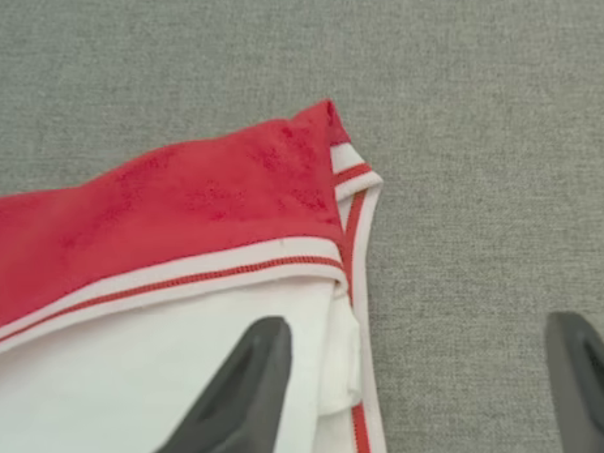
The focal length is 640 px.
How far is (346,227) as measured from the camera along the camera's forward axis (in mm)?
200

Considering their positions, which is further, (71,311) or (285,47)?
(285,47)

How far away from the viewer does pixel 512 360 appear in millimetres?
178

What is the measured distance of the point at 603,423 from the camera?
0.08 m

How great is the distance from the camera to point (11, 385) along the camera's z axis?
16.7cm

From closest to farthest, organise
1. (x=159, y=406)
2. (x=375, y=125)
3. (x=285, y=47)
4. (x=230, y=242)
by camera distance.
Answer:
1. (x=159, y=406)
2. (x=230, y=242)
3. (x=375, y=125)
4. (x=285, y=47)

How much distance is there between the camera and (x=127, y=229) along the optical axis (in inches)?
7.42

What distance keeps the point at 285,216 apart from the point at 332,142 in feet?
0.12

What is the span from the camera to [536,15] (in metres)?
0.26

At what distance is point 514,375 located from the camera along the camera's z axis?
176mm

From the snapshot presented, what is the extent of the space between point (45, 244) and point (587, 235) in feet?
0.53

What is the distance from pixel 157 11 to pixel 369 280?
0.495 feet

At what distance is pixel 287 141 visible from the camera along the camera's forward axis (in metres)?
0.20

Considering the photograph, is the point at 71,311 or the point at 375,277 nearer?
the point at 71,311

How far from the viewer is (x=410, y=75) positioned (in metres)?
0.24

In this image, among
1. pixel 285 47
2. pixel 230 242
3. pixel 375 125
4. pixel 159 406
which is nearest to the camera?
pixel 159 406

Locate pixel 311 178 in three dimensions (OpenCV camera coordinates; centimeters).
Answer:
(0.3, -1.4, 19.8)

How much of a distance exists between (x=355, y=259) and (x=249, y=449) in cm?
11.3

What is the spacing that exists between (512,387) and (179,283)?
9.6cm

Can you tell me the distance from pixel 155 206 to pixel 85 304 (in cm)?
3.6

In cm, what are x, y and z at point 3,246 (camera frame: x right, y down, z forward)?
(-8.2, 0.6, 18.9)

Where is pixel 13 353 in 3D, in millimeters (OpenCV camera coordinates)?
(-73, 33, 172)

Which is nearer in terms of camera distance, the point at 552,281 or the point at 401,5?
the point at 552,281
